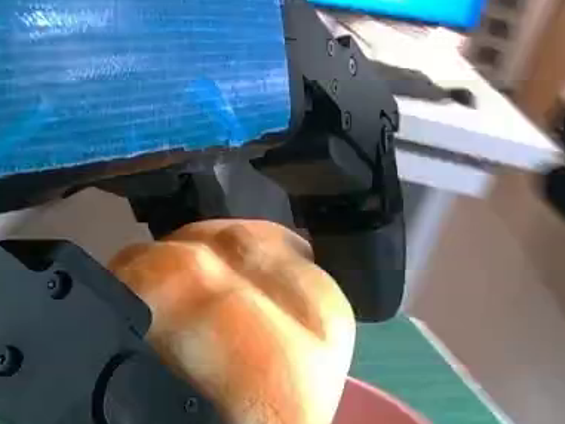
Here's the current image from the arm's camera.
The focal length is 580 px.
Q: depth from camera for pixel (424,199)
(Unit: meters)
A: 1.256 m
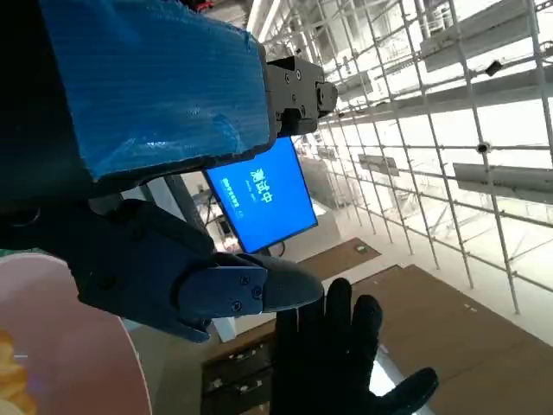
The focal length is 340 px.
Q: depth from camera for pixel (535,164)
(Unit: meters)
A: 2.330 m
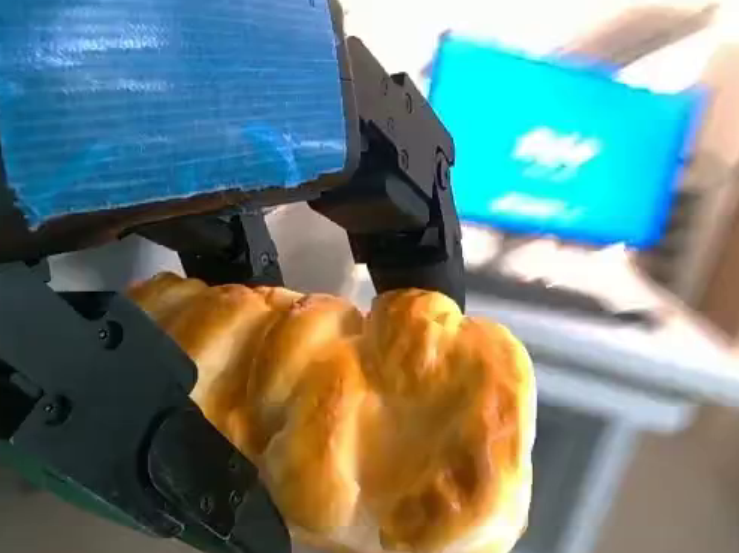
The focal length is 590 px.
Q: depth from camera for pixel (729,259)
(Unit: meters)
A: 3.299 m
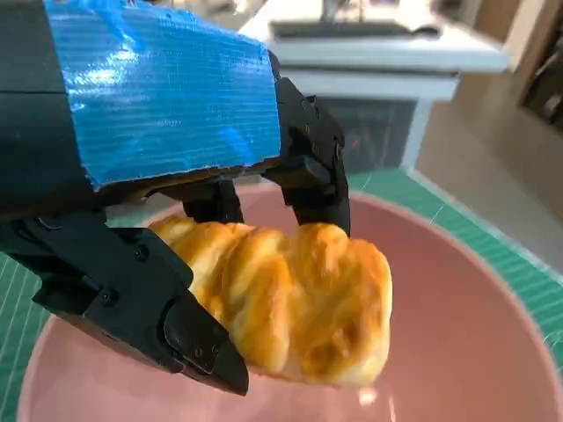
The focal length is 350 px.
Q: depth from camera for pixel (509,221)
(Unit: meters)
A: 1.540 m
